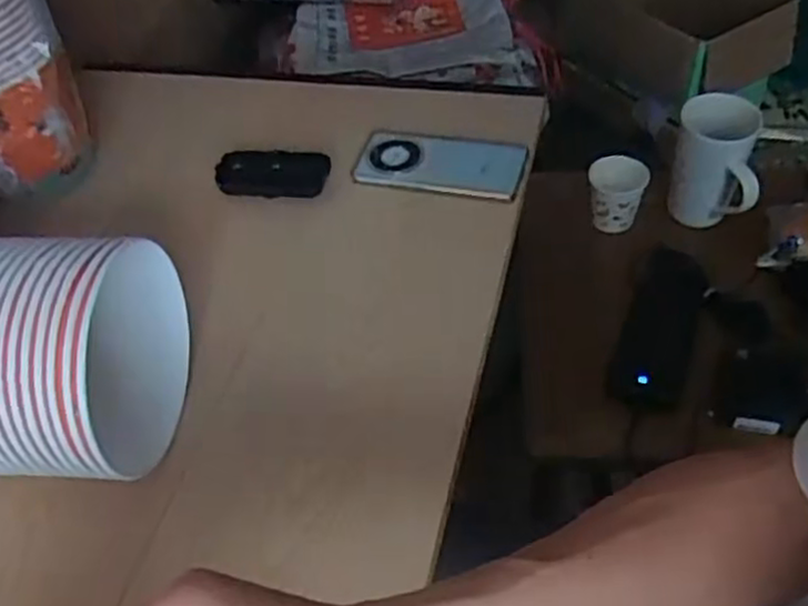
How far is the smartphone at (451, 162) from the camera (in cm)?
76.8
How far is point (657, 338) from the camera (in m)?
0.835
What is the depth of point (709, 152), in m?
0.870
